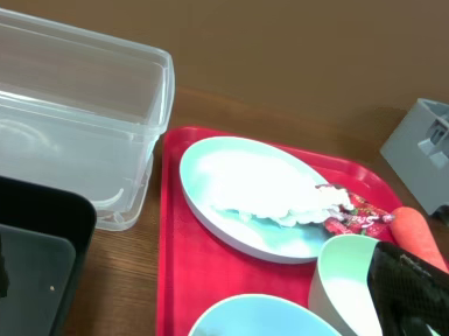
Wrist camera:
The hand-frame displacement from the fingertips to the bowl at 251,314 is 1.6 inches right, 5.6 inches down and 3.7 inches forward.
